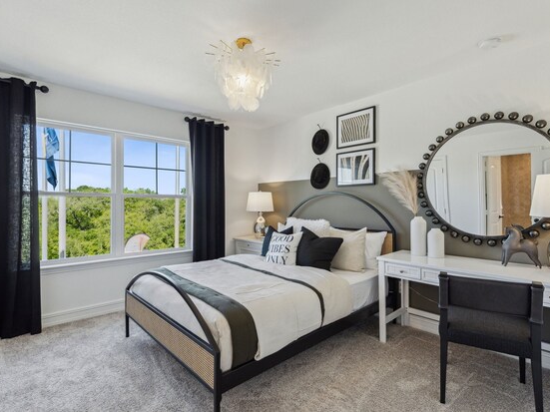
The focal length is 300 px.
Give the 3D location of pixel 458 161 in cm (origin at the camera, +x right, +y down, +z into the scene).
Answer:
(170, -42, 273)

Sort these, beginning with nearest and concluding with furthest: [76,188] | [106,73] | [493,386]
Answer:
[493,386], [106,73], [76,188]

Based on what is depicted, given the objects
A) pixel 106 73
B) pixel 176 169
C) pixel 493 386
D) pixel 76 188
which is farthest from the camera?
pixel 176 169

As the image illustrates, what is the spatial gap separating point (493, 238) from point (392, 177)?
3.32 ft

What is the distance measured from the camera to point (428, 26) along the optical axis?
2084 mm

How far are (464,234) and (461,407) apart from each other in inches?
56.6

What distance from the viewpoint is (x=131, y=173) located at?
12.5 ft

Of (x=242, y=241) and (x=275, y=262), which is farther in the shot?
(x=242, y=241)

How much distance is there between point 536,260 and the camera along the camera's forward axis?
217 centimetres

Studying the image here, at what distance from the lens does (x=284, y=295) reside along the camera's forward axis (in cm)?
211

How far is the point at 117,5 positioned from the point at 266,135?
3051 mm

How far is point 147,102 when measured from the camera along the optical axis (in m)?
3.70

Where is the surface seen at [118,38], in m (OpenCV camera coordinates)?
(-1.19, -1.27, 2.27)

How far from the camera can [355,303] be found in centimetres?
263

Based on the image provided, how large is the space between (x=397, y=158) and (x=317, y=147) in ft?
3.62

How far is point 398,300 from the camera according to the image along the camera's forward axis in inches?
120

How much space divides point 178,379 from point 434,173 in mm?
2837

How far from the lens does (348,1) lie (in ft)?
6.05

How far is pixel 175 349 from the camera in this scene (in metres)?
2.02

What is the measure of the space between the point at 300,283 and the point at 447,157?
1.84 meters

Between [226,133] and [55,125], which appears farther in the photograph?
[226,133]

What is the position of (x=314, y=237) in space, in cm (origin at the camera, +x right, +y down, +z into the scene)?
(42, 33, 308)

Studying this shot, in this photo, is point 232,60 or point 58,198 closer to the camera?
point 232,60
